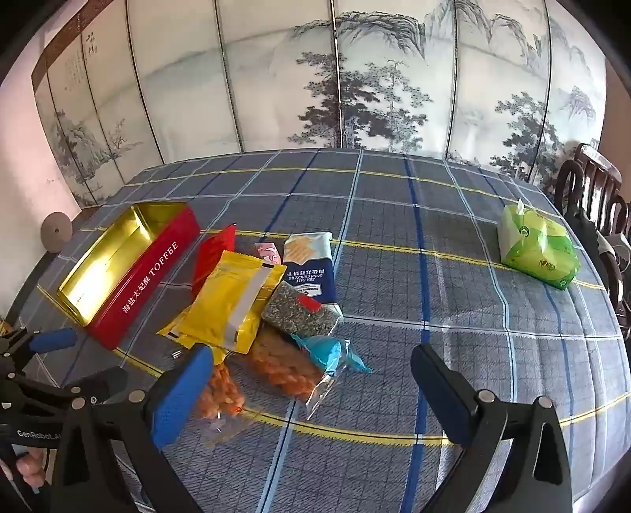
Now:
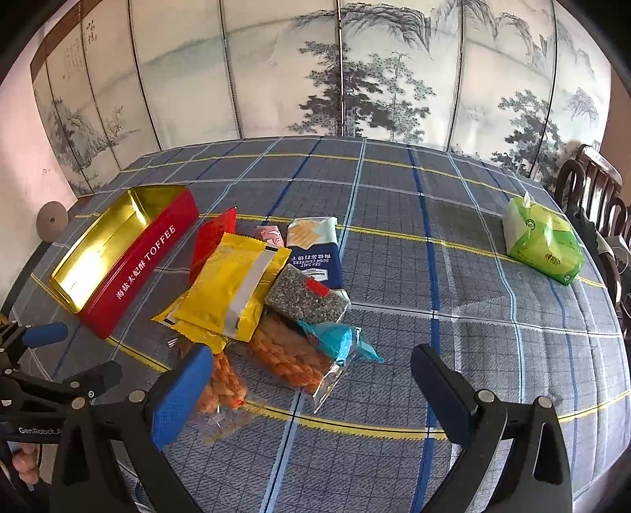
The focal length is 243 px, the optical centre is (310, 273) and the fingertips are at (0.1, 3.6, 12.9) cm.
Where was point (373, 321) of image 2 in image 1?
[365, 332]
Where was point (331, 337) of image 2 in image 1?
[321, 349]
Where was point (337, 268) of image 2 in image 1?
[330, 283]
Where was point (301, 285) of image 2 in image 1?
[294, 301]
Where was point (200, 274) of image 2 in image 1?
[202, 290]
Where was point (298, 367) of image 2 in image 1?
[292, 377]
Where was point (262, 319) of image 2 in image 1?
[259, 332]
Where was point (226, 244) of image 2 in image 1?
[225, 261]
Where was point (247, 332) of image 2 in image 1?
[245, 345]
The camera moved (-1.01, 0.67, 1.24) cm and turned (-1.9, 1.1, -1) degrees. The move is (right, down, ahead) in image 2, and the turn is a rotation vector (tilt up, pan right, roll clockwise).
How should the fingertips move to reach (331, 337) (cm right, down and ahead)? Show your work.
Same point in image 1: (321, 349)
Lens distortion: small
Corrected for the turn = (321, 349) rotated by (1.9, -1.1, 1) degrees = (315, 340)
Disparity in x = 315 - 331 = -16 px
Pixels from centre = 315 - 310 = 5 px
Depth = (focal length · move right - pixels from centre · move ahead) / disparity = (243 · (-1.01) - 5 · 1.24) / (-16) = (-245.43 - 6.2) / (-16) = -251.63 / (-16) = 15.7 cm
Right of the camera = (x - centre x) · depth / focal length = (331 - 310) · 15.7 / 243 = 1.4 cm
Down from the camera = (y - centre y) · depth / focal length = (337 - 273) · 15.7 / 243 = 4.1 cm
From the fingertips = (right, down, depth) - fingertips = (1.4, 4.1, 15.7) - (0.1, 3.6, 12.9) = (1.3, 0.5, 2.8) cm
Would the fingertips close on that exact spot? no
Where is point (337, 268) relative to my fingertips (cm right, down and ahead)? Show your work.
Same point in image 1: (330, 283)
Lens distortion: small
Corrected for the turn = (330, 283) rotated by (1.9, -1.1, 1) degrees = (325, 275)
Disparity in x = 325 - 337 = -12 px
Pixels from centre = 325 - 310 = 15 px
Depth = (focal length · move right - pixels from centre · move ahead) / disparity = (243 · (-1.01) - 15 · 1.24) / (-12) = (-245.43 - 18.6) / (-12) = -264.03 / (-12) = 22.0 cm
Right of the camera = (x - centre x) · depth / focal length = (337 - 310) · 22.0 / 243 = 2.4 cm
Down from the camera = (y - centre y) · depth / focal length = (268 - 273) · 22.0 / 243 = -0.5 cm
From the fingertips = (right, down, depth) - fingertips = (2.4, -0.5, 22.0) - (0.1, 3.6, 12.9) = (2.3, -4.1, 9.1) cm
Would the fingertips close on that exact spot? no
